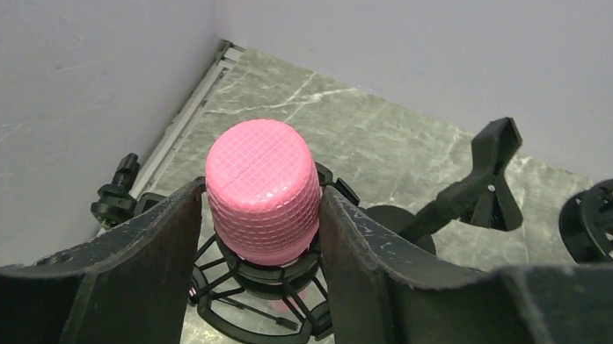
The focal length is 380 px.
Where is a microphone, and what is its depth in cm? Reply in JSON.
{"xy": [259, 166], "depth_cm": 12.8}
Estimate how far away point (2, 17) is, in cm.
25.1
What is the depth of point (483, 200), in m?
0.258
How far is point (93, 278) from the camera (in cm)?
6.3
